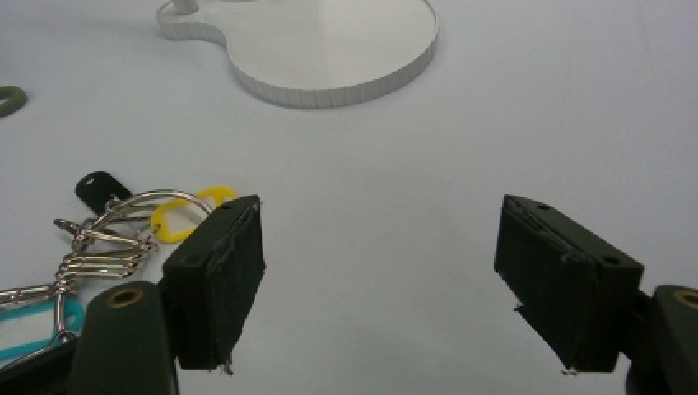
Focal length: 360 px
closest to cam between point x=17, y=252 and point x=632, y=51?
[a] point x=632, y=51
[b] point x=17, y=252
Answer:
b
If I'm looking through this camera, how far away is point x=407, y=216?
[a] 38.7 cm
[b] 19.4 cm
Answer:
b
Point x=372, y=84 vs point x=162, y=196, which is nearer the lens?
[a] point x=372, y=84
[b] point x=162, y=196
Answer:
b
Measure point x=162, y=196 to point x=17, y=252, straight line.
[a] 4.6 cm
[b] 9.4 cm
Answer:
b
